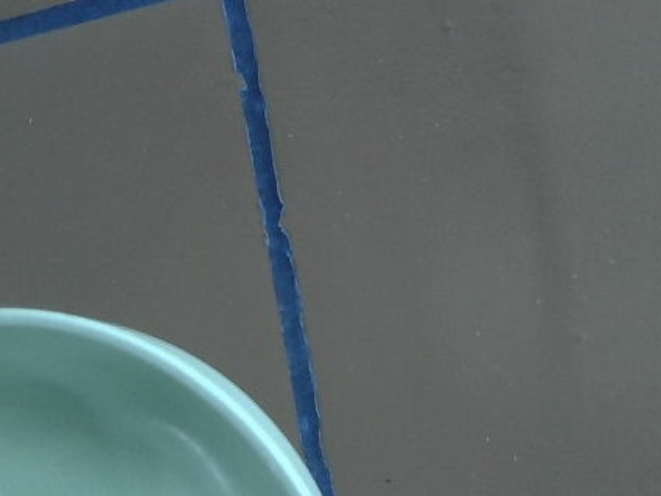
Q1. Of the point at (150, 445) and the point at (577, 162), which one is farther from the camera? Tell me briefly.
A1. The point at (577, 162), it's more distant.

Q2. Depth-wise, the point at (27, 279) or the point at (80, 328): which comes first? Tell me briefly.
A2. Going with the point at (80, 328).

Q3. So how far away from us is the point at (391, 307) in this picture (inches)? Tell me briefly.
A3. Roughly 11.4 inches from the viewpoint.

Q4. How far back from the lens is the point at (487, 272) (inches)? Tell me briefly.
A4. About 11.1 inches.

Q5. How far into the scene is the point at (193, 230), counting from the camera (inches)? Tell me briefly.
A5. About 11.7 inches from the camera.

